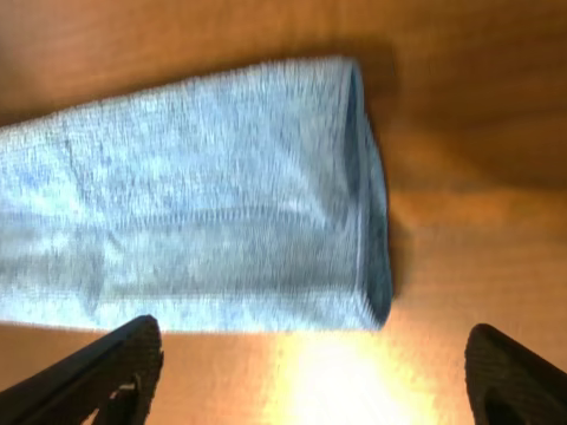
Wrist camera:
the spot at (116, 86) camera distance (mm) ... 218
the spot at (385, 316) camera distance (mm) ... 148
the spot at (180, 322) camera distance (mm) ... 181
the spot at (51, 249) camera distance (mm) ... 233
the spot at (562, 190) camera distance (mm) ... 132
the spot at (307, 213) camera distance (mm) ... 155
